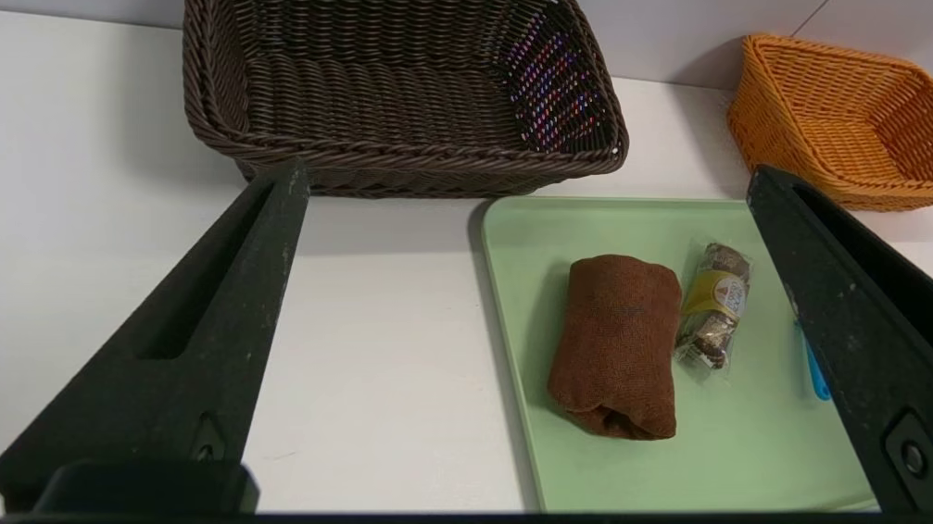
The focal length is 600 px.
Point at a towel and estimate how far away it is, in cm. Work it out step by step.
Location: (616, 343)
Edges: (610, 415), (619, 255)
Size in the image = √((619 - 610)² + (415 - 255)²) = 160 px
Real size ≈ 11.1 cm
Depth = focal length × real size / size in the image = 600 × 11.1 / 160 = 41.6 cm
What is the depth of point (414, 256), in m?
0.440
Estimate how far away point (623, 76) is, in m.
0.648
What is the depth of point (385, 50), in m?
0.518
